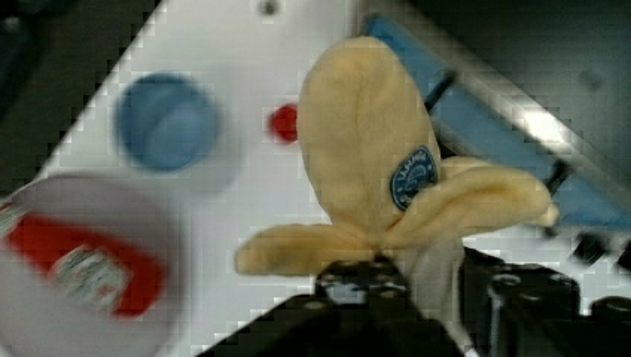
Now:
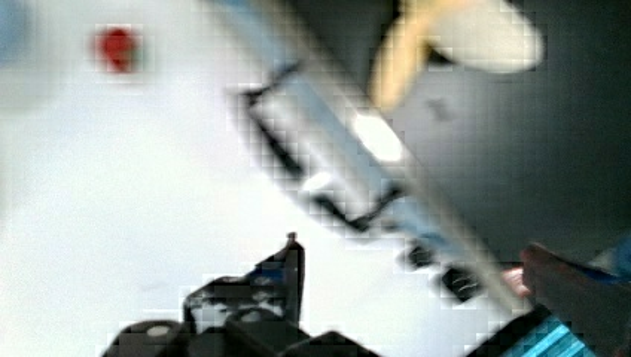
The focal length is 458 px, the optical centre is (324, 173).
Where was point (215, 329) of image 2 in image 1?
on the gripper
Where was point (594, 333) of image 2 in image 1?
on the gripper
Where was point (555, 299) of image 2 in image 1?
on the gripper
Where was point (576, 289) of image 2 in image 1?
on the gripper
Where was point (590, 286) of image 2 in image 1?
on the gripper
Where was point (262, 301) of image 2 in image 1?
on the gripper
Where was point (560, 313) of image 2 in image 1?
on the gripper
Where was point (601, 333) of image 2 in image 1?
on the gripper
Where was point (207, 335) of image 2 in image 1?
on the gripper
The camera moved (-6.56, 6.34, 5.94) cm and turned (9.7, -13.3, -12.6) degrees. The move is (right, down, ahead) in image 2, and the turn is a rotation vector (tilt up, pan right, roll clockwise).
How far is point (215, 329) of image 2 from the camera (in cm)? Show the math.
In image 1: it moves with the camera, so can't triangulate
Estimated depth ≈ 10.5 cm
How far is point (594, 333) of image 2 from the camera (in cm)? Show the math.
In image 1: it moves with the camera, so can't triangulate
Estimated depth ≈ 12.6 cm
